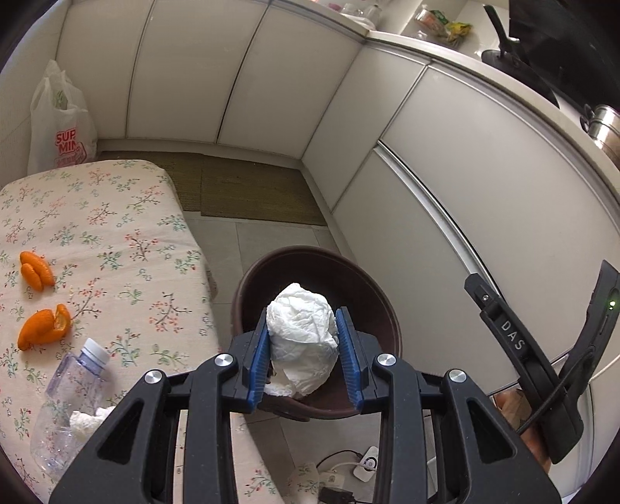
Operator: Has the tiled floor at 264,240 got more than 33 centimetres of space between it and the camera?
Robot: yes
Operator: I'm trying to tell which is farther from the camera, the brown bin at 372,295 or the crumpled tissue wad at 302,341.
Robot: The brown bin, by depth.
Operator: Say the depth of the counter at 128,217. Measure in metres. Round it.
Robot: 0.30 metres or so.
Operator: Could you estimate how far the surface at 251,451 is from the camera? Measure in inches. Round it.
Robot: Around 7 inches.
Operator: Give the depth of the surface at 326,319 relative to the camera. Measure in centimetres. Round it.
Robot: Depth: 11 centimetres.
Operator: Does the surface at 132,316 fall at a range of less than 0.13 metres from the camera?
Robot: no
